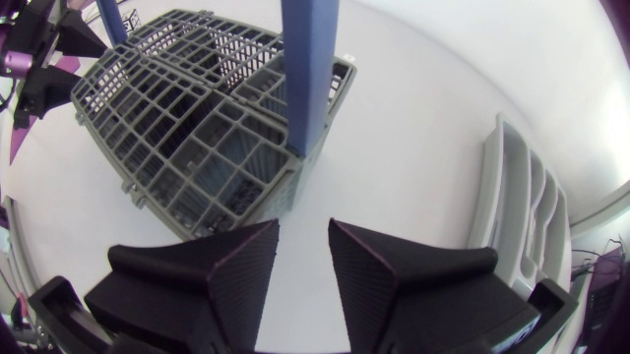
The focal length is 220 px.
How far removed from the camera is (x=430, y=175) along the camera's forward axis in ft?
0.835

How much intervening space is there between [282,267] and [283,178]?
4.57 inches

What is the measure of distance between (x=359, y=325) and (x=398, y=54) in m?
0.434

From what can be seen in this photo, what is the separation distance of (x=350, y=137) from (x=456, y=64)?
0.385m

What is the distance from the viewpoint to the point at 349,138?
0.862 ft

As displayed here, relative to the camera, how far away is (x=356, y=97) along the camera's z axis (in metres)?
0.294

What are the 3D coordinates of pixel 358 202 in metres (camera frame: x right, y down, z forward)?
(0.055, 0.038, 0.229)

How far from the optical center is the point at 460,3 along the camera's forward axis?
12.48 inches

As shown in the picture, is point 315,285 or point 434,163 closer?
point 315,285

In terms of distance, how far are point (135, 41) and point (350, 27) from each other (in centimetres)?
38.9

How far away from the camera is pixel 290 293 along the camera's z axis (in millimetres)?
182

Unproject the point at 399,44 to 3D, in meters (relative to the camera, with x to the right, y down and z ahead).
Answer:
(0.192, -0.249, 0.383)

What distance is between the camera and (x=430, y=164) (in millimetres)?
262

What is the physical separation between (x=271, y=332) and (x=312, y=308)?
0.046m

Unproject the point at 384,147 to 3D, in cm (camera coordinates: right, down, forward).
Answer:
(9.6, -2.2, 26.3)

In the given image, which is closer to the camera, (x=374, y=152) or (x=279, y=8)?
(x=374, y=152)

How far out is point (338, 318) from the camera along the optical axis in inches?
6.89

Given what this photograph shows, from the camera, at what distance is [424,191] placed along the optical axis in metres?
0.244

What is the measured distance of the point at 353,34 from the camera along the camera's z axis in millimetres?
373

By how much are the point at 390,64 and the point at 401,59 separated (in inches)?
1.54

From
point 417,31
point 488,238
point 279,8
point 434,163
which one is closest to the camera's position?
point 488,238

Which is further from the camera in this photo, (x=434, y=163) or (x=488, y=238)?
(x=434, y=163)

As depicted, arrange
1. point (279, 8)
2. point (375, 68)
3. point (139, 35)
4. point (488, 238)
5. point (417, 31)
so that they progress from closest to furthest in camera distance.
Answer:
point (139, 35) < point (488, 238) < point (375, 68) < point (279, 8) < point (417, 31)
